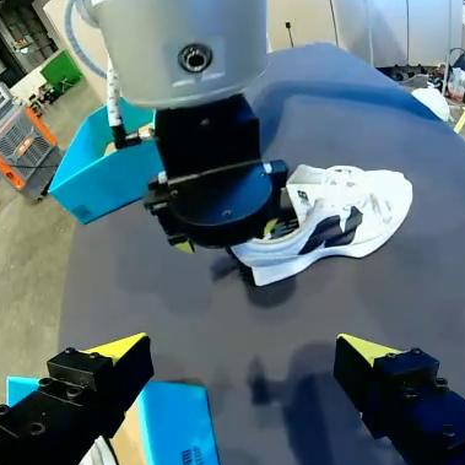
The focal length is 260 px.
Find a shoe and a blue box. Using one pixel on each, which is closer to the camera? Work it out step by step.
Shoe: pixel (351, 209), depth ≈ 30.8 cm
Blue box: pixel (92, 184), depth ≈ 48.5 cm
Compare the depths: 30.8 < 48.5
Closer: shoe
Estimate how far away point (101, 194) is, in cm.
51.3
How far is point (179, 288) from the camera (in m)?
0.405
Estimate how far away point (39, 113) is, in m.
5.215
